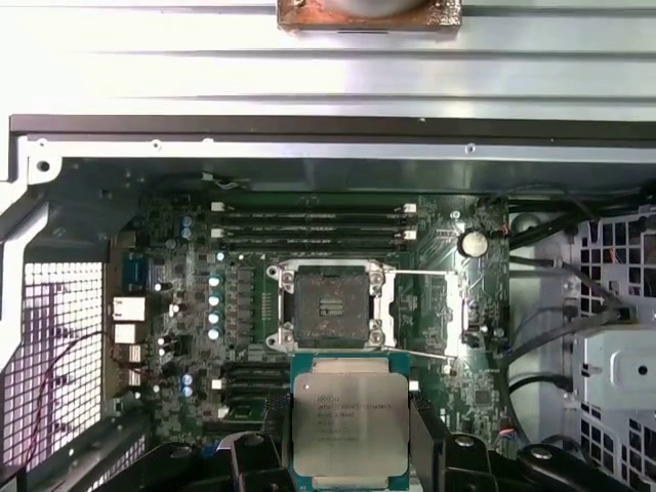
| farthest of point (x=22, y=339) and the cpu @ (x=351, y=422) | point (x=22, y=339) |
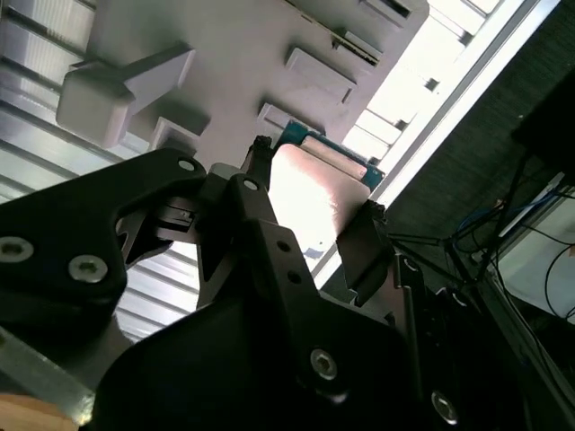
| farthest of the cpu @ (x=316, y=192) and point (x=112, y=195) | the cpu @ (x=316, y=192) |
